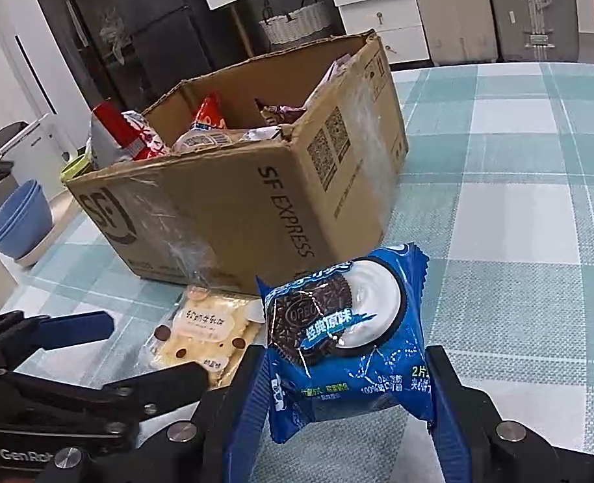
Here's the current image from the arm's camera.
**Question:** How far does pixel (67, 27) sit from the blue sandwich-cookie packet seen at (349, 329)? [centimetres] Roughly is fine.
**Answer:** 346 centimeters.

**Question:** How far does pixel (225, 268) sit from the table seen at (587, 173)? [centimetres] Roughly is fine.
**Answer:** 27 centimeters.

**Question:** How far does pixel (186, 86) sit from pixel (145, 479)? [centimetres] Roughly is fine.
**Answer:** 37 centimeters.

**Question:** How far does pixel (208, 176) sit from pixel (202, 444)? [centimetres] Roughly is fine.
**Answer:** 14 centimeters.

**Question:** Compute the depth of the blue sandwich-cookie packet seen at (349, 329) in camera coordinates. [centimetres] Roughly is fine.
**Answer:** 11 centimeters.

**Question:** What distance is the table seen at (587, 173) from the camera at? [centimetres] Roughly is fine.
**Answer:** 24 centimeters.

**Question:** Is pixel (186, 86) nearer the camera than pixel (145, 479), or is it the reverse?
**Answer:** Pixel (145, 479).

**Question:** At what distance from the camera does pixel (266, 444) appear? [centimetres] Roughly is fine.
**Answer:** 18 centimeters.

